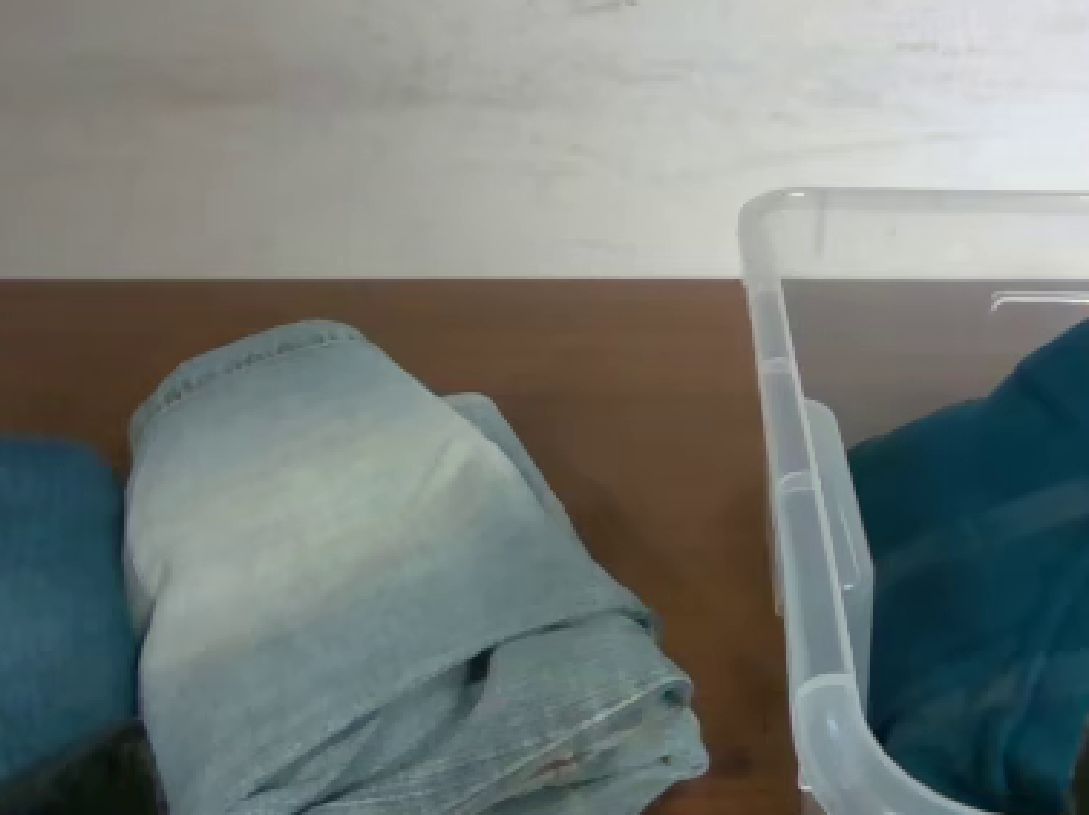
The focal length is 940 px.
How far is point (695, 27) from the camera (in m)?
0.542
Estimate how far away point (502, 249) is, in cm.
61.7
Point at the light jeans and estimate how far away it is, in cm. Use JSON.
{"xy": [419, 692], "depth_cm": 26.0}
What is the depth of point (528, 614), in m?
0.275
